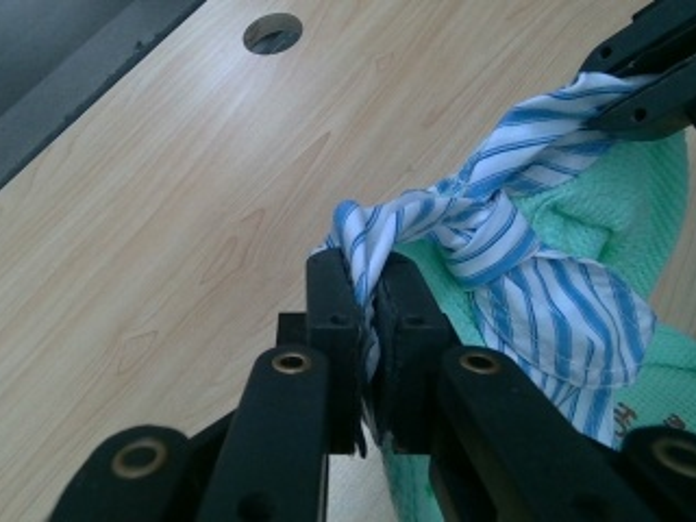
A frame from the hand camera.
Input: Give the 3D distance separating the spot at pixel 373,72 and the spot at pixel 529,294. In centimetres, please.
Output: ~26.8 centimetres
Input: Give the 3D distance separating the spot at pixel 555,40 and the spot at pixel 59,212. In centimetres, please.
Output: ~36.4 centimetres
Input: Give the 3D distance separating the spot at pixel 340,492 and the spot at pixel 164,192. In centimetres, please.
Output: ~21.6 centimetres
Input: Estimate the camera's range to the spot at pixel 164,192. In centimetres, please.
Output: It's roughly 30.9 centimetres from the lens.
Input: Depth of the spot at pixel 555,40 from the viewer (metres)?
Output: It's roughly 0.335 metres from the lens.
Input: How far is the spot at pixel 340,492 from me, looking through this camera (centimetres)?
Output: I'd estimate 22.1 centimetres.
